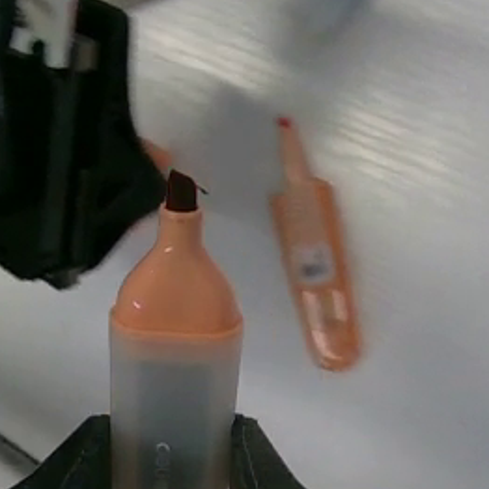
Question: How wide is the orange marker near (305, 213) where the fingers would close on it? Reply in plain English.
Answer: roughly 2.7 centimetres

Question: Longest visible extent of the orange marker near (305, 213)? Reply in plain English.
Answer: My estimate is 11.4 centimetres.

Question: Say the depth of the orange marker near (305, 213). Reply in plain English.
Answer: Maybe 31.8 centimetres.

